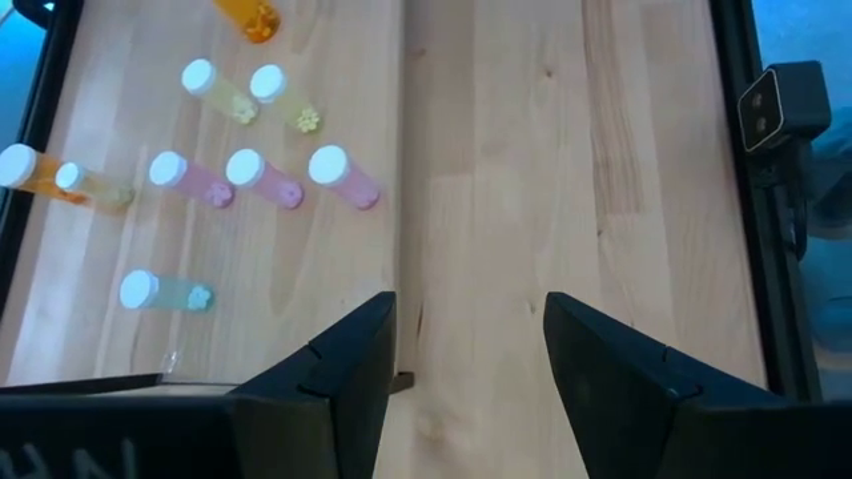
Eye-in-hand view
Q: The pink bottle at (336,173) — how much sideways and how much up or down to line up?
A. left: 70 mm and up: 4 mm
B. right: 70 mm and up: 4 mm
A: A. left: 70 mm and up: 4 mm
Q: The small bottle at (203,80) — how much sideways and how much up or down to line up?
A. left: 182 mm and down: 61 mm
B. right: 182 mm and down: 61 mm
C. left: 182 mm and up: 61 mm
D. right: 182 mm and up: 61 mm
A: C. left: 182 mm and up: 61 mm
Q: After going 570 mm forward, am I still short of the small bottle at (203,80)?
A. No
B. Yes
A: A. No
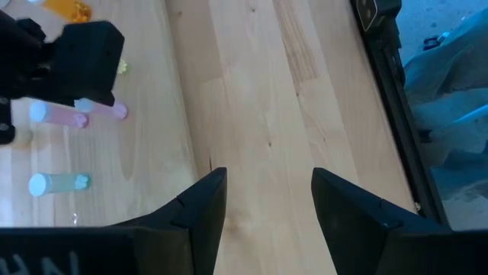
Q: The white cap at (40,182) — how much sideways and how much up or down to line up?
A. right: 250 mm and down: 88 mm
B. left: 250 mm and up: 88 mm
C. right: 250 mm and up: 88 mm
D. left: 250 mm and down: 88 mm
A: D. left: 250 mm and down: 88 mm
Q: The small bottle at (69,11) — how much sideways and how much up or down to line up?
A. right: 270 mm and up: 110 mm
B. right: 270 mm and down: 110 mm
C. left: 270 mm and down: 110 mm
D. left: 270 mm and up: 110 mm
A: D. left: 270 mm and up: 110 mm
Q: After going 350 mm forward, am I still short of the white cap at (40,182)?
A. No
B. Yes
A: A. No
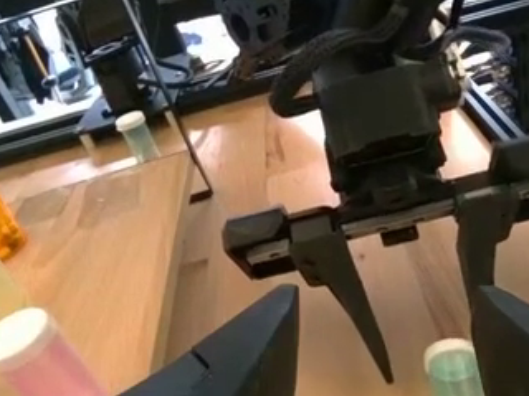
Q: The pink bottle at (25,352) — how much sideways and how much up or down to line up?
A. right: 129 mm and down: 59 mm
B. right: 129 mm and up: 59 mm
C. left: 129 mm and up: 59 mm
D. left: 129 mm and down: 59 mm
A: D. left: 129 mm and down: 59 mm
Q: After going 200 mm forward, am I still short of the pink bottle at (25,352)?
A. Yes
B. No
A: B. No
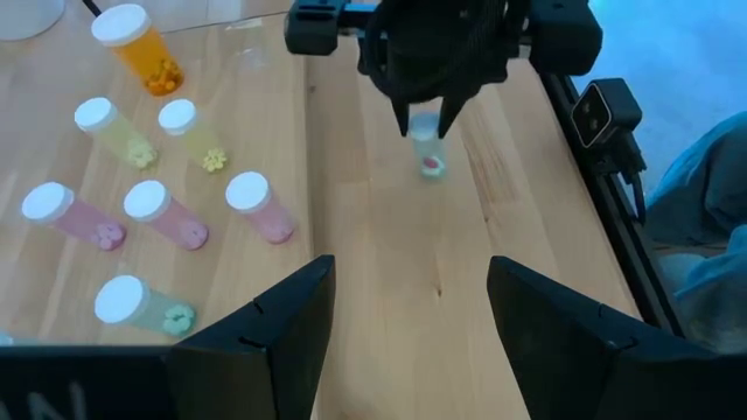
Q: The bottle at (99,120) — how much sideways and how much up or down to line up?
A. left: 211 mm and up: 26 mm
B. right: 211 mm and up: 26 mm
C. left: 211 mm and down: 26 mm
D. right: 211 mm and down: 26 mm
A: A. left: 211 mm and up: 26 mm
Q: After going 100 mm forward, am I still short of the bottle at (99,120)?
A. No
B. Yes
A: B. Yes
